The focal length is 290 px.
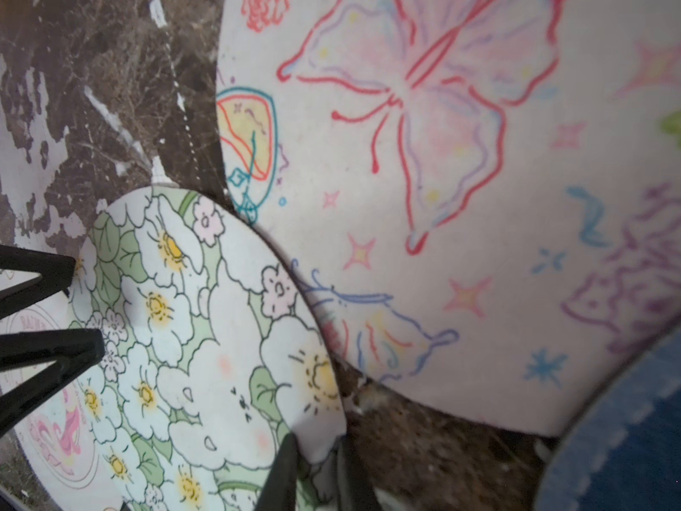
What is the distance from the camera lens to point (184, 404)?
124 millimetres

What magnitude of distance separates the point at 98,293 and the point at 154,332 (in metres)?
0.04

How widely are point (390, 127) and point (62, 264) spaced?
0.18 metres

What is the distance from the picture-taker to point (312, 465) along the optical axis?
97 mm

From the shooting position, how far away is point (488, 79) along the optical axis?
0.225 ft

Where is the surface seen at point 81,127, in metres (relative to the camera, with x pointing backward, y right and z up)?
(-0.130, -0.129, 0.059)

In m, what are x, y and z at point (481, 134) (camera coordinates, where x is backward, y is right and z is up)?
(-0.071, 0.033, 0.026)

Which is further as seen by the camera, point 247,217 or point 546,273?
point 247,217

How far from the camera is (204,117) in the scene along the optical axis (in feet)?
0.34

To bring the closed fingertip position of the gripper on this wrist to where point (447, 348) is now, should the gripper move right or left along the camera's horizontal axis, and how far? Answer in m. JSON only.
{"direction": "right", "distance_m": 0.032}

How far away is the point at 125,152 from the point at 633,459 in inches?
7.42

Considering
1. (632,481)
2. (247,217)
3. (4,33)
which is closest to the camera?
(632,481)

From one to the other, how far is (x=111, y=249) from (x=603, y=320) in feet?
0.59

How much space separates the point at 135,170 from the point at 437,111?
124 millimetres

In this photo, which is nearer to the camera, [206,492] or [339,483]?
[339,483]

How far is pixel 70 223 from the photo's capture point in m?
0.15

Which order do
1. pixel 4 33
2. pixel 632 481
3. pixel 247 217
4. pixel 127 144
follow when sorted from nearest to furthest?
pixel 632 481, pixel 247 217, pixel 127 144, pixel 4 33

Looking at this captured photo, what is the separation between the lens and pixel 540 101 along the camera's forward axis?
0.217 ft

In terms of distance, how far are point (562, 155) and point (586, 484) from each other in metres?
0.07

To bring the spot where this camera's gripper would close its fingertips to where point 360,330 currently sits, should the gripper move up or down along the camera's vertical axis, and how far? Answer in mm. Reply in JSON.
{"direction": "up", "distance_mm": 30}

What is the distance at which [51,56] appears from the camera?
0.13 m

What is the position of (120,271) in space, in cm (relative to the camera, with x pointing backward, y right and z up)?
(-12.9, -10.7, -0.7)

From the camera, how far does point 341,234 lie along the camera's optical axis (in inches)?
3.40

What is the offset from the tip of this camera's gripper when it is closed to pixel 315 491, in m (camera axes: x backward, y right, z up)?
(-0.003, -0.005, -0.024)

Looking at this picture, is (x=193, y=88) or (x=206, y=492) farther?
(x=206, y=492)

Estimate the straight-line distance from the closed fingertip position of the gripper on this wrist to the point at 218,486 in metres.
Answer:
0.07

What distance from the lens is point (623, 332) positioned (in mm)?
67
